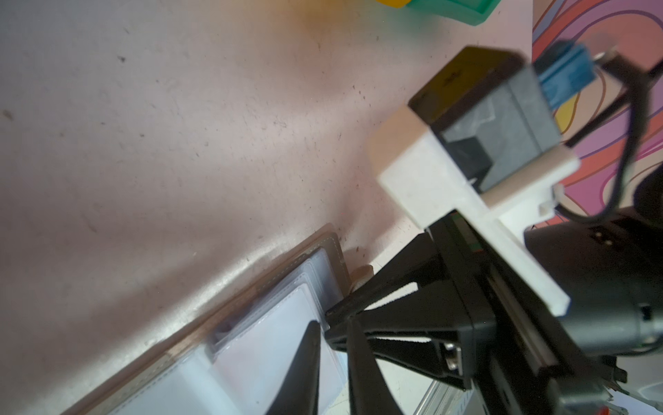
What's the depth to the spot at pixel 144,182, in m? about 0.091 m
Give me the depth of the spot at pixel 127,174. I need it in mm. about 87 mm
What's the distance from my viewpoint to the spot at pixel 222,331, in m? about 0.115 m
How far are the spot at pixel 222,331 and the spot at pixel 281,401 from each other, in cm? about 7.2 cm
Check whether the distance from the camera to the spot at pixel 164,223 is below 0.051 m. no
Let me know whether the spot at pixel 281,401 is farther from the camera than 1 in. yes
